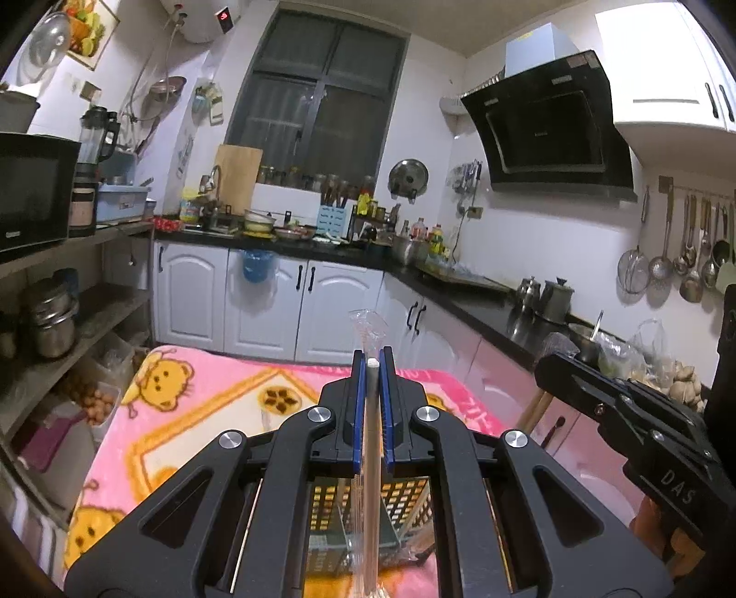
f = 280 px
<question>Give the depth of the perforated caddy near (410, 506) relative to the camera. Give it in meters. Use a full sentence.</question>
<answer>From the lens, the perforated caddy near (410, 506) is about 0.272 m away.</answer>
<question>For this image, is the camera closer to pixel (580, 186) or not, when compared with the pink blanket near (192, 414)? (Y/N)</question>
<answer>N</answer>
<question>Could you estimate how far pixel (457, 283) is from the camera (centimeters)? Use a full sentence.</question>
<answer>The camera is separated from pixel (457, 283) by 113.1 cm.</answer>
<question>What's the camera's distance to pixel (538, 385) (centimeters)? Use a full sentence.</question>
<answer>In camera coordinates, pixel (538, 385) has a depth of 11.3 cm.</answer>
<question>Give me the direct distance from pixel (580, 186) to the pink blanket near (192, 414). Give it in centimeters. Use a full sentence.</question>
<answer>Between pixel (580, 186) and the pink blanket near (192, 414), the distance is 145.2 cm.</answer>
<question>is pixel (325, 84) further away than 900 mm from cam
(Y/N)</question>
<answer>Y</answer>
